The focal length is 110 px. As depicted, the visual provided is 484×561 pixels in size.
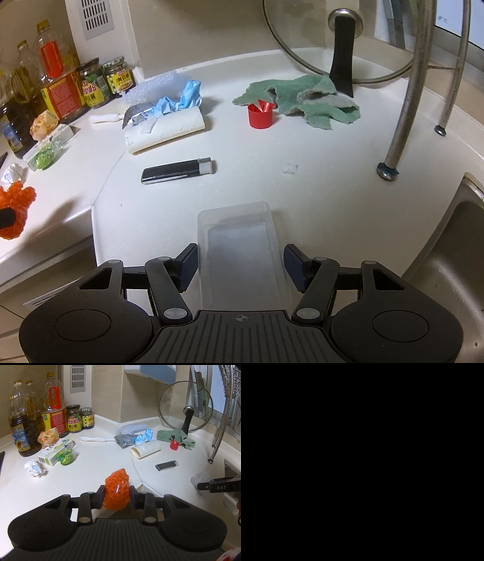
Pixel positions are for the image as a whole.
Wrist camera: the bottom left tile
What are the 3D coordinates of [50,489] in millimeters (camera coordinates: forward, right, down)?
(229, -161, 68)

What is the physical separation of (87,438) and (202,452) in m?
0.514

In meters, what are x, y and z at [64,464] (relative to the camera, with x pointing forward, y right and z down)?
(0.298, -0.152, 0.010)

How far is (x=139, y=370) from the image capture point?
0.866ft

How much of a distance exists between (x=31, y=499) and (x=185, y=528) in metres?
0.288

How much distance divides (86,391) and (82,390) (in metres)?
0.024

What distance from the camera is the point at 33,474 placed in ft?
0.790

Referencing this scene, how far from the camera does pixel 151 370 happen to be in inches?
11.08

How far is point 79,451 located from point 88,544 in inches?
13.82

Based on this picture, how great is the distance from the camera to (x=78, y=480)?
262 mm

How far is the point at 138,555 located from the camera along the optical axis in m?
0.035

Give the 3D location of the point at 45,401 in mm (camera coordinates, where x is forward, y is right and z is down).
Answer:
(330, -285, -232)

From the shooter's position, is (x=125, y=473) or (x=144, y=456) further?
(x=144, y=456)

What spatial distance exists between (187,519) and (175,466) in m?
0.307

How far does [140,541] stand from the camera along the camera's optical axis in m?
0.044

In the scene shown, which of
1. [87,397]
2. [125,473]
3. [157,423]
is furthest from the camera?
[157,423]

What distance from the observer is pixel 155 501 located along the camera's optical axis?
83 millimetres

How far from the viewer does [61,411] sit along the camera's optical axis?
1.245ft

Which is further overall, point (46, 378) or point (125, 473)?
point (46, 378)

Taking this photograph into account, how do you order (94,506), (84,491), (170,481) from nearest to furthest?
(94,506) → (84,491) → (170,481)

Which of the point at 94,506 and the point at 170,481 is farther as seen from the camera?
the point at 170,481

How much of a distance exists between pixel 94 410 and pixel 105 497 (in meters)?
0.506

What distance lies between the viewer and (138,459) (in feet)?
1.118
